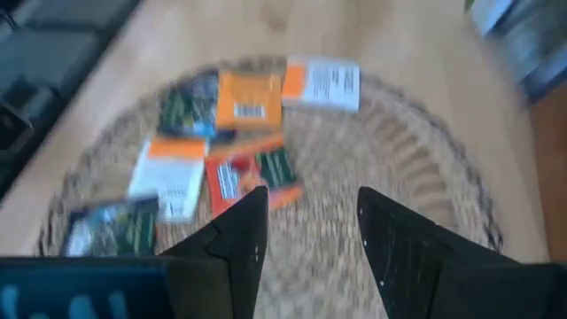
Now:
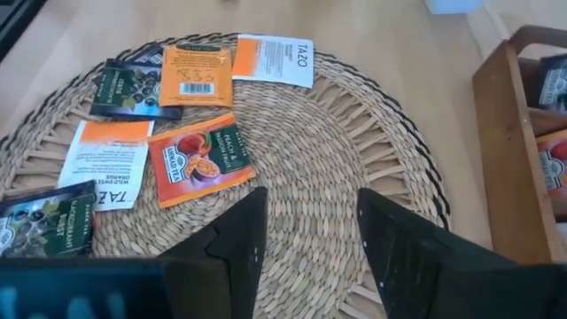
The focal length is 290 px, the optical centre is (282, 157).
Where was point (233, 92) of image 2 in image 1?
[282, 116]
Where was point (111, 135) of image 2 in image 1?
[173, 153]
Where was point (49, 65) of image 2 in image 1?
[122, 89]
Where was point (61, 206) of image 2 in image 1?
[130, 215]
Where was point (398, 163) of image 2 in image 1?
[445, 188]
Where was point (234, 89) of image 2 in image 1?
[283, 113]
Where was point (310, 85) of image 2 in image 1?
[356, 110]
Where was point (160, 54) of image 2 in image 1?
[216, 80]
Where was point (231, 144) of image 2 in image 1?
[280, 165]
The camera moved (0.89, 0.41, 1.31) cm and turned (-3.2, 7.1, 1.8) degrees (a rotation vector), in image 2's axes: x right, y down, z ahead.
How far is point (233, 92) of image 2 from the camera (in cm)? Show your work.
In image 1: (282, 116)
Lens distortion: small
Without the rotation = (282, 116) rotated by (3.2, -7.1, -1.8) degrees = (244, 100)
Disparity in x = 244 - 233 = 11 px
Pixels from centre = 244 - 282 = -38 px
Depth = (focal length * move right - pixels from centre * move ahead) / disparity = (290 * 0.89 - (-38) * 1.31) / 11 = (258.1 - (-49.78)) / 11 = 307.88 / 11 = 28.0 cm
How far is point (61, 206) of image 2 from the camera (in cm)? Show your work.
In image 1: (130, 215)
Lens distortion: small
Without the rotation = (130, 215) rotated by (3.2, -7.1, -1.8) degrees = (85, 208)
Disparity in x = 85 - 61 = 24 px
Pixels from centre = 85 - 282 = -197 px
Depth = (focal length * move right - pixels from centre * move ahead) / disparity = (290 * 0.89 - (-197) * 1.31) / 24 = (258.1 - (-258.07)) / 24 = 516.17 / 24 = 21.5 cm
